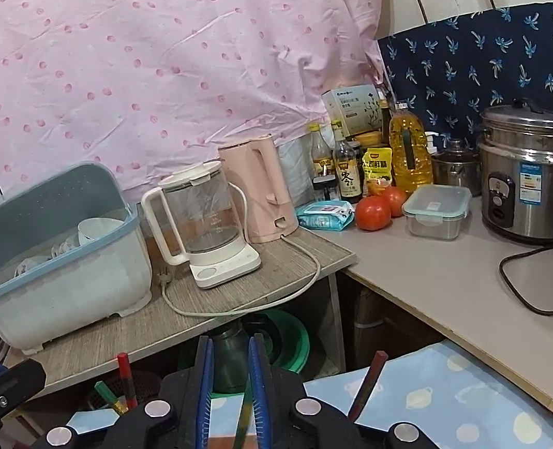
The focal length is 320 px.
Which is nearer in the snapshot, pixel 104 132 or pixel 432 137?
pixel 104 132

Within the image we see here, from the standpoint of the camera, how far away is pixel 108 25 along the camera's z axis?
62.2cm

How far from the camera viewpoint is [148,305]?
600 mm

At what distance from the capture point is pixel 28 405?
0.441 metres

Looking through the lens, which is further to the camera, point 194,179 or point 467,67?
point 467,67

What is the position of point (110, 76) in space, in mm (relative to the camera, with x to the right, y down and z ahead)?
(-391, -387, 664)

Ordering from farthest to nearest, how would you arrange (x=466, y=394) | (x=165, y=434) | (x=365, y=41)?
(x=365, y=41)
(x=466, y=394)
(x=165, y=434)

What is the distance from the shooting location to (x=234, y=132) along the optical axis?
2.834 feet

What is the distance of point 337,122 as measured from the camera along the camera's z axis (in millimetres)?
878

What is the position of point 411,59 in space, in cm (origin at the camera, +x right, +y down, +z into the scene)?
(46.4, -56.0, 90.7)

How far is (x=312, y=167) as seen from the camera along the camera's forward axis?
99.7 cm

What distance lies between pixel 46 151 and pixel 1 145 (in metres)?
0.133

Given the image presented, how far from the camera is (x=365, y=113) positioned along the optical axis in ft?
3.388

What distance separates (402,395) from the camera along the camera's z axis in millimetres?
354

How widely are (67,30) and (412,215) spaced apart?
36.33 inches

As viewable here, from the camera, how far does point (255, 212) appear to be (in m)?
0.730

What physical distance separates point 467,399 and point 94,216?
31.86 inches

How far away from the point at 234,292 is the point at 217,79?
56.6cm

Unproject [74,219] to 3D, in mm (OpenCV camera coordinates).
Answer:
(-484, -25, 669)

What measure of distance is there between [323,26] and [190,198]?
2.380ft

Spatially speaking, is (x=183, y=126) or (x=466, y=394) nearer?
(x=466, y=394)

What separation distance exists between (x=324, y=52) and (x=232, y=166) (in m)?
0.559

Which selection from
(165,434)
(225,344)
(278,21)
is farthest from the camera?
(278,21)
